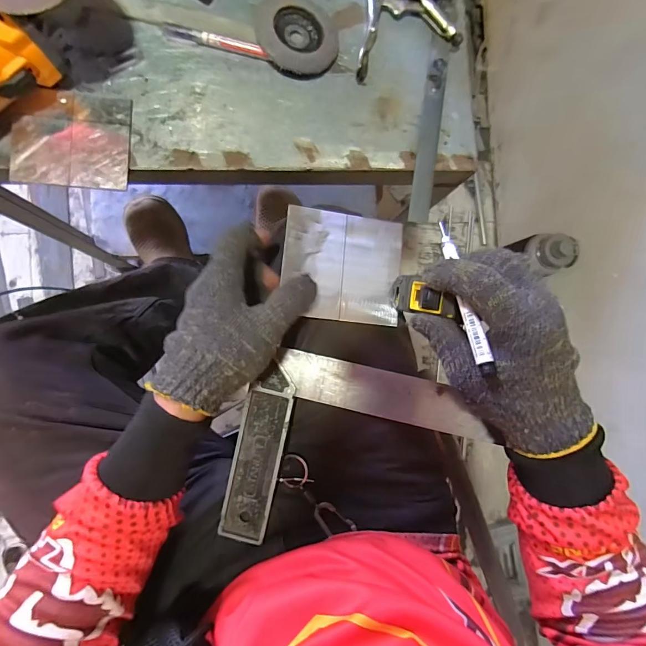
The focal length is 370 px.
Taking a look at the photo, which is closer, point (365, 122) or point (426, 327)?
point (426, 327)

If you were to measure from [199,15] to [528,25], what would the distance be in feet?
2.824

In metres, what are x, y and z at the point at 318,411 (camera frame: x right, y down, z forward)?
(-0.004, 0.089, 0.368)

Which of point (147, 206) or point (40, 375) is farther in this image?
point (147, 206)

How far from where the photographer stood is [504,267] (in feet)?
0.844

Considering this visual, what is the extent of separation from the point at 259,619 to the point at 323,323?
235 millimetres

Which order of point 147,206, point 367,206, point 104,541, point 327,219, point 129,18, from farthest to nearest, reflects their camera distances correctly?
point 367,206
point 147,206
point 129,18
point 327,219
point 104,541

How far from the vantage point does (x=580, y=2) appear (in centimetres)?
73.5

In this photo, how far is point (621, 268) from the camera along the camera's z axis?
69.1cm

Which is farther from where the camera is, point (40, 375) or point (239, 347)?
point (40, 375)

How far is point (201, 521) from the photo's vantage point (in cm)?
36.3

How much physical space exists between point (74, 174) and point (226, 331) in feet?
0.879

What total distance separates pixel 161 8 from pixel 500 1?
0.957m

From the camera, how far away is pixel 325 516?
1.173 ft

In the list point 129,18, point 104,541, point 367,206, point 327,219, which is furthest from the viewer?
point 367,206

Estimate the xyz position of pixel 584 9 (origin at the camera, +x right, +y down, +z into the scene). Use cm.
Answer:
(52.1, -62.5, 73.0)

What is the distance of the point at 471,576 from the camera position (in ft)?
1.270

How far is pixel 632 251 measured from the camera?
0.667 m

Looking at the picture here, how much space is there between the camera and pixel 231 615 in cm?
28.6

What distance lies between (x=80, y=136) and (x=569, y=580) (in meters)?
0.596

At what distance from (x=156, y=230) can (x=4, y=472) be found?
462 millimetres

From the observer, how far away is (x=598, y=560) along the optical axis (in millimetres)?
265

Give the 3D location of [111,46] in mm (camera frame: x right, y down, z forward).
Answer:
(-224, -293, 388)
